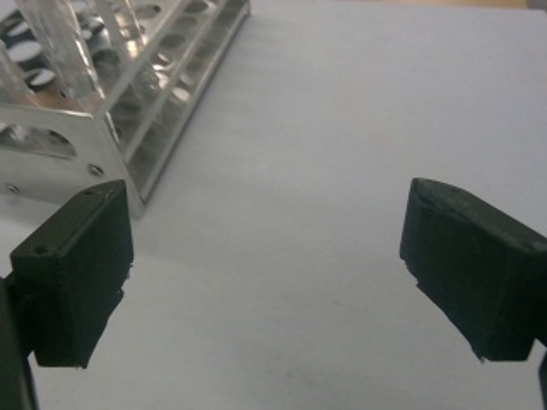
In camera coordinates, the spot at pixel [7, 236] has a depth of 19.7 centimetres.
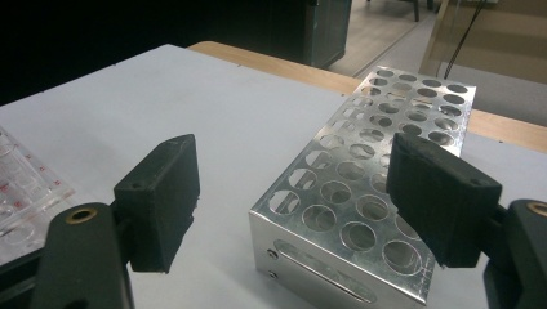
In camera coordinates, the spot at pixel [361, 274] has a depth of 14.4 centimetres.
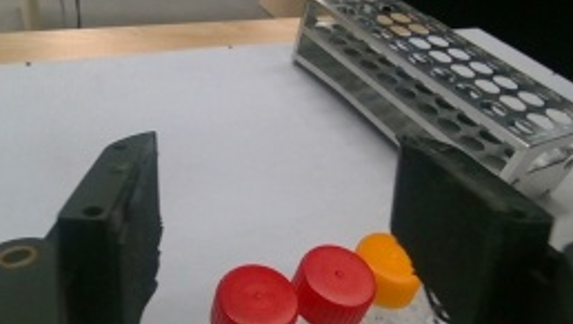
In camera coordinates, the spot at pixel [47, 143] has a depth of 32.4 centimetres.
